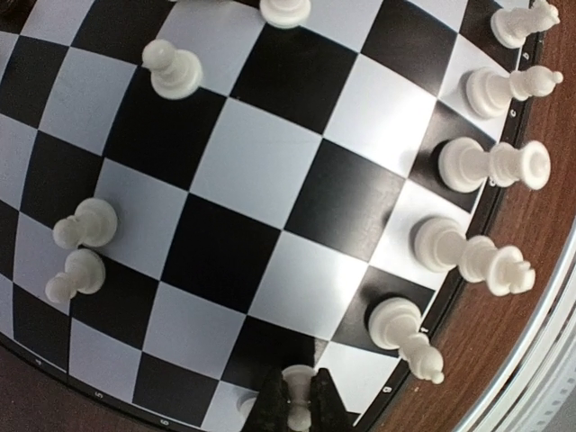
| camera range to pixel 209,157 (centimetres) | 8.8 |
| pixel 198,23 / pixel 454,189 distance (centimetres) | 10.2 |
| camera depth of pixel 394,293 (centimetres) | 10.3 |
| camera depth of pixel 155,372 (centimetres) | 9.9 |
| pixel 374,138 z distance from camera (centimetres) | 9.2 |
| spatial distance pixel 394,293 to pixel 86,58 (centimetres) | 13.7 |
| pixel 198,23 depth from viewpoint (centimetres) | 7.9 |
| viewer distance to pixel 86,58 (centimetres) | 7.6 |
